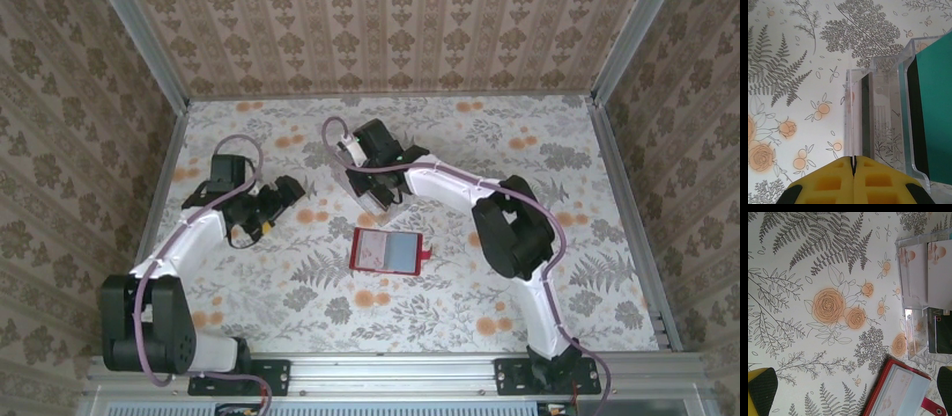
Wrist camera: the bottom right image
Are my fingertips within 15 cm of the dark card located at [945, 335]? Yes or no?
no
